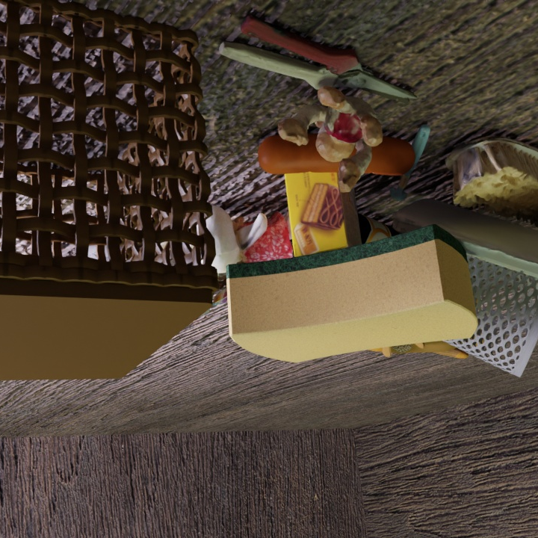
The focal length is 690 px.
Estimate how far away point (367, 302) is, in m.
0.71
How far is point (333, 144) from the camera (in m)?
0.58
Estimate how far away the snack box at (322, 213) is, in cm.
75.9
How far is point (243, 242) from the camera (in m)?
0.77
